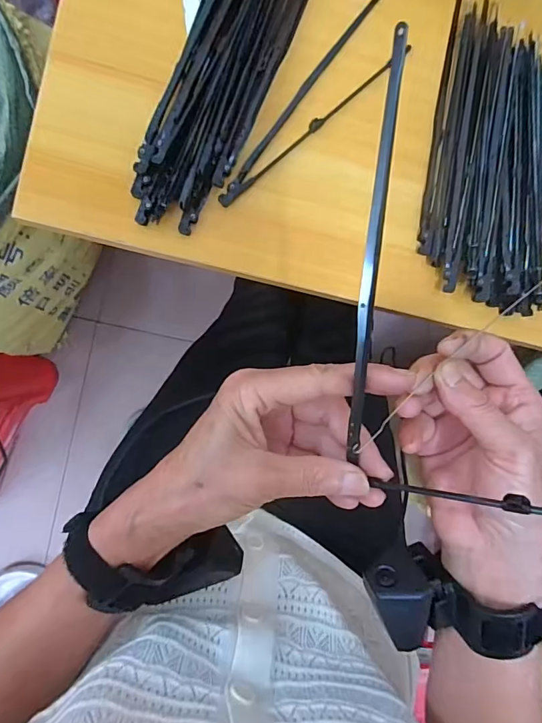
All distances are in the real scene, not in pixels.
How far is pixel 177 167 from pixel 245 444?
18.3 centimetres

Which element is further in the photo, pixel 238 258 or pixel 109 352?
pixel 109 352

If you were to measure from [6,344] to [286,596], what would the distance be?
1.720 feet

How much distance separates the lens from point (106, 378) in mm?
816

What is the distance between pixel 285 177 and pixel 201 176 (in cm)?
5.8

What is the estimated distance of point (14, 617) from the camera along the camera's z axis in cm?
24.0

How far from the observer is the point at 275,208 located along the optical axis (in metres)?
0.302

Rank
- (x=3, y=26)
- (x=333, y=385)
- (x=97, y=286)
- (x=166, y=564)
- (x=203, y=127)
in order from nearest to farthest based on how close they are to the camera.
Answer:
1. (x=333, y=385)
2. (x=166, y=564)
3. (x=203, y=127)
4. (x=3, y=26)
5. (x=97, y=286)

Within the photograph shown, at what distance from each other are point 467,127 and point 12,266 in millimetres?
473

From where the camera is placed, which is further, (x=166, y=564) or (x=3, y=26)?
(x=3, y=26)

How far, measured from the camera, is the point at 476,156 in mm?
310

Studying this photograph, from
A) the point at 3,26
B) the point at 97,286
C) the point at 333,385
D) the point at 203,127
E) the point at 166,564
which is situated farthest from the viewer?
the point at 97,286

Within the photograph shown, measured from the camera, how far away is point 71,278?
636 millimetres

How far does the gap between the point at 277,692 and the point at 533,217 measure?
350mm

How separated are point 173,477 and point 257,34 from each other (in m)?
0.287

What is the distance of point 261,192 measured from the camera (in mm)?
301

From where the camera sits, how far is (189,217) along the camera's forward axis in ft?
0.945

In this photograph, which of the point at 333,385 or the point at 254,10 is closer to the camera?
the point at 333,385

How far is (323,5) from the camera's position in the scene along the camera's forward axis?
0.310 metres

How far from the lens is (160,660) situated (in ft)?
0.804

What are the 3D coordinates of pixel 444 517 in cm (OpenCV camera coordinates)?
(9.6, 8.6, 24.1)

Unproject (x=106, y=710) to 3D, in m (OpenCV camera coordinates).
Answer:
(-0.078, 0.165, 0.206)

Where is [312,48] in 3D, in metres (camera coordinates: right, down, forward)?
(0.028, -0.213, 0.305)
